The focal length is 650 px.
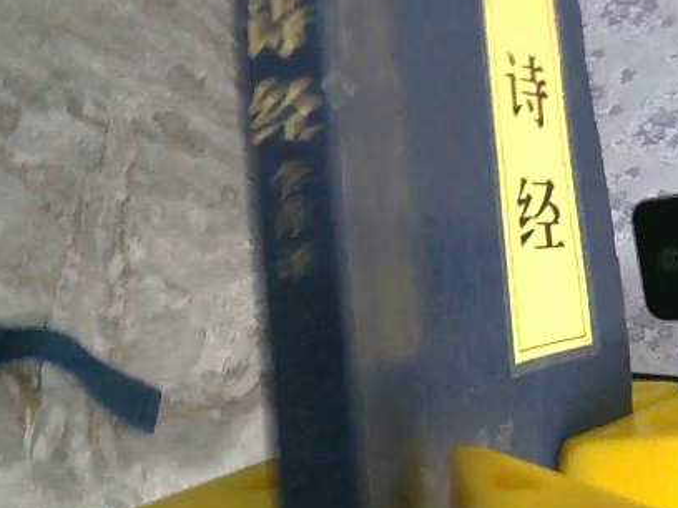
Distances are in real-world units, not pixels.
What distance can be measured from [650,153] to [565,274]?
19.30 inches

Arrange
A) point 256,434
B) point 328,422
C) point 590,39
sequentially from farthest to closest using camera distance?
point 590,39 > point 256,434 > point 328,422

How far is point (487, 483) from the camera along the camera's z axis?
0.251ft

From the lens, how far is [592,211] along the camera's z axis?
6.26 inches

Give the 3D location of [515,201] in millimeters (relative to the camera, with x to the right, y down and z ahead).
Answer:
(38, -11, 137)

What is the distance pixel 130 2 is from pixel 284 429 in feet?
1.309

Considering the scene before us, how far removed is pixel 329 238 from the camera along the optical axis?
2.65 inches

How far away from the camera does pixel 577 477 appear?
5.51 inches

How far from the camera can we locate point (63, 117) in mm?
348

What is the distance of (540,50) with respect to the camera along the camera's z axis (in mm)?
149

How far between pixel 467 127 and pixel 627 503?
0.076 metres

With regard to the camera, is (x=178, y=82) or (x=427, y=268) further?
(x=178, y=82)

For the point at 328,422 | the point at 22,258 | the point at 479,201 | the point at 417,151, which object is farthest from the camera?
the point at 22,258

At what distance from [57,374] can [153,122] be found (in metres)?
0.160

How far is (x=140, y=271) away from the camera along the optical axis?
36.4 cm

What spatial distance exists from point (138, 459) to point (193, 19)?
0.284 meters

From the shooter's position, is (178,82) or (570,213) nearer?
(570,213)

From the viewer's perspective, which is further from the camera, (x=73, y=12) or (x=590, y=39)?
(x=590, y=39)

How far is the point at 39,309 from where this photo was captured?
0.314 meters

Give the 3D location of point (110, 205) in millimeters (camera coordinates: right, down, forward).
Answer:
(-123, -27, 359)

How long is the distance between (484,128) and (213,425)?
29.5cm

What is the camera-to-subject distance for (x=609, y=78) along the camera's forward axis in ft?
1.915

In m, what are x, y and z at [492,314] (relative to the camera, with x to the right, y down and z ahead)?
(0.030, 0.012, 0.128)
